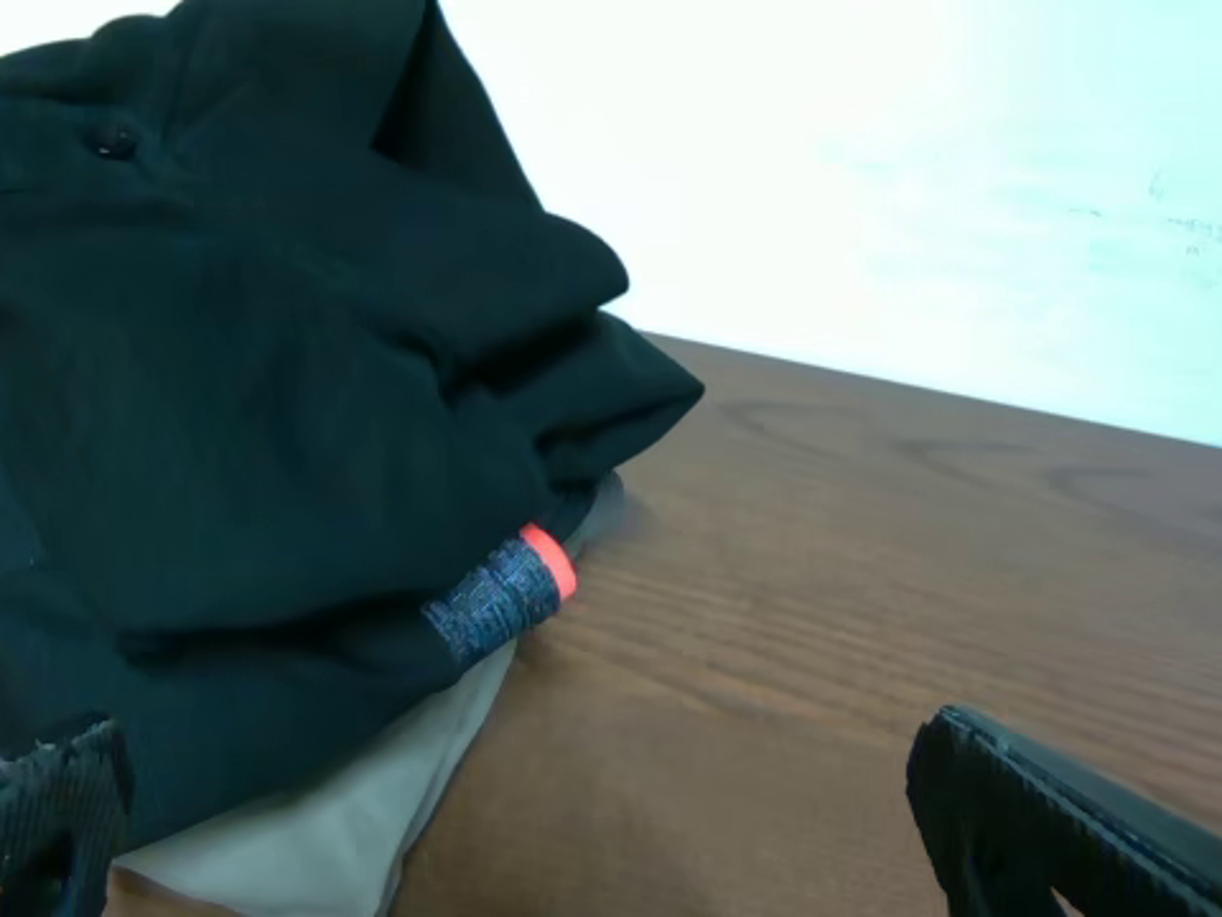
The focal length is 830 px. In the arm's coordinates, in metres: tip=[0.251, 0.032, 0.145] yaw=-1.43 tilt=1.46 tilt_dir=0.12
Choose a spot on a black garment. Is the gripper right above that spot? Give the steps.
Black garment: pixel (301, 378)
Where the gripper would land: below the picture
Offset right in the picture ≈ -0.049 m
Offset up in the picture ≈ 0.106 m
Picture right, in the arm's axes = (cos(yaw), sin(yaw)) = (cos(-1.43), sin(-1.43)) = (0.140, -0.990)
Picture up, in the arm's axes = (-sin(yaw), cos(yaw)) = (0.990, 0.140)
Move = offset right · picture right + offset up · picture up = -0.049 · (0.140, -0.990) + 0.106 · (0.990, 0.140) = (0.098, 0.063) m
Goal = tip + move = (0.251, 0.032) + (0.098, 0.063) = (0.349, 0.095) m
Length of the move = √(0.098² + 0.063²) = 0.117 m
Lined up (within 0.02 m)? 0.117 ≥ 0.02, so no
